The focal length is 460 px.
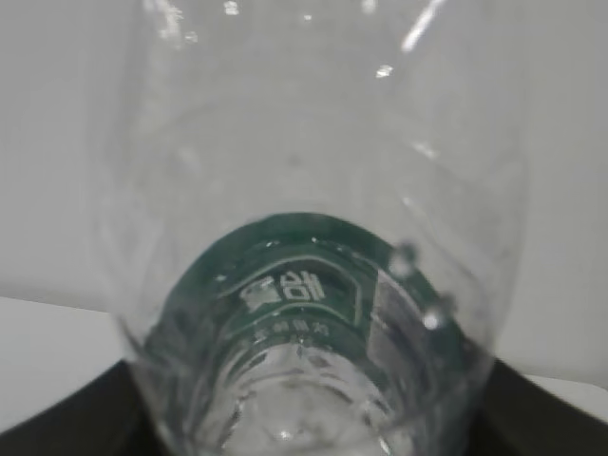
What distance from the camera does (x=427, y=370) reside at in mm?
93

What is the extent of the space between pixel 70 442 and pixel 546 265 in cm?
46.3

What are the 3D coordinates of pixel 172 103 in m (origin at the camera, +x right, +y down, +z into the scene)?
(-0.112, -0.091, 0.393)

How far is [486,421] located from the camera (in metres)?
0.066

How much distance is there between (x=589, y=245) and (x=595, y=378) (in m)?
0.151

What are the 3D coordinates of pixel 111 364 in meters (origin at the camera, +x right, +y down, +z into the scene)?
(-0.171, 0.134, 0.414)

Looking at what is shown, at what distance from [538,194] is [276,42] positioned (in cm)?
25.8

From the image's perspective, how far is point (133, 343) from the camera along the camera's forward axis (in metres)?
0.426

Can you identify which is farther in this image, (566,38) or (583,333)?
(583,333)

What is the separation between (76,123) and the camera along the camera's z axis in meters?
0.400

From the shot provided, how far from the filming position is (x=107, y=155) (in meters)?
0.411

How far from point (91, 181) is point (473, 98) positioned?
1.111 feet

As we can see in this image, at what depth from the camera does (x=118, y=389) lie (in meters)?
0.076

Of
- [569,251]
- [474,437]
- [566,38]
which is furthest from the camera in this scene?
[569,251]

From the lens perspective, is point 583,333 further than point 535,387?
Yes

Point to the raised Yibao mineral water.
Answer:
(304, 286)

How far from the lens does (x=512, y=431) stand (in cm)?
6.3

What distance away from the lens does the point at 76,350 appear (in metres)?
0.423
